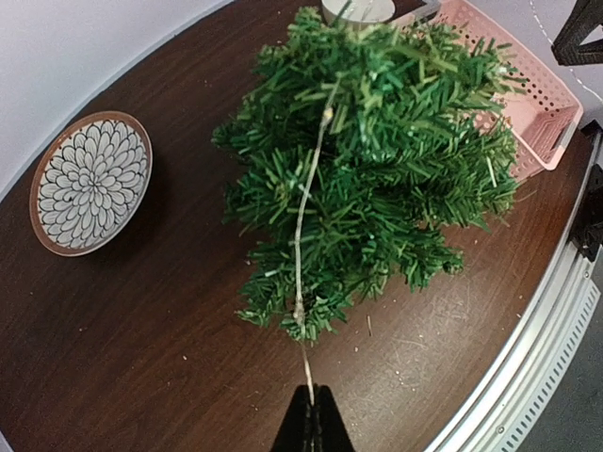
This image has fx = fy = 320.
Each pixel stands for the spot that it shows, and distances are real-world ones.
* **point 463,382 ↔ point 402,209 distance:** 286mm
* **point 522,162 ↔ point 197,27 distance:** 562mm
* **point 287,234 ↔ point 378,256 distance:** 44mm
